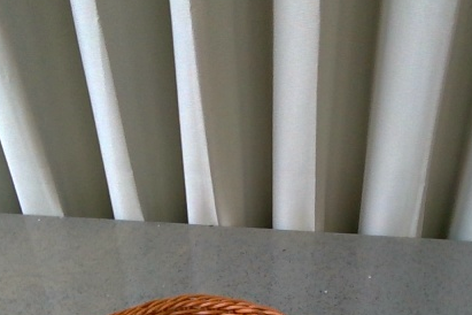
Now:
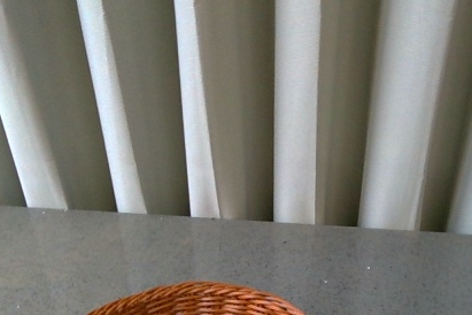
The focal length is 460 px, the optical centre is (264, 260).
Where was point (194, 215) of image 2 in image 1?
[192, 222]
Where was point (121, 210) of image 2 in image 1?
[117, 217]
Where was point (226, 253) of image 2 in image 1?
[224, 262]
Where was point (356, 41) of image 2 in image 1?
[356, 46]
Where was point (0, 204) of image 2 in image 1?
out of view
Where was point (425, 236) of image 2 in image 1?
[427, 243]
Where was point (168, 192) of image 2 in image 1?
[165, 199]
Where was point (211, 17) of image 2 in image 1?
[208, 22]
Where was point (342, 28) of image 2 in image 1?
[342, 32]
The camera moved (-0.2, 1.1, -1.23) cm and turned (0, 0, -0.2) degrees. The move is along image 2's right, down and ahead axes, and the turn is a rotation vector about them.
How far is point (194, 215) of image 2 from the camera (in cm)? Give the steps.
In image 1: (192, 222)
Lens distortion: small
Without the rotation = (192, 222) rotated by (0, 0, 0.2) degrees = (192, 222)
Disparity in y = 222 - 215 = 7 px, too small to triangulate
Depth by eye ≈ 72.8 cm
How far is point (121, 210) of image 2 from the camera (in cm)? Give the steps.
In image 1: (117, 217)
Lens distortion: small
Without the rotation = (117, 217) rotated by (0, 0, 0.2) degrees = (117, 216)
Disparity in y = 216 - 210 = 6 px, too small to triangulate
Depth by eye ≈ 74.2 cm
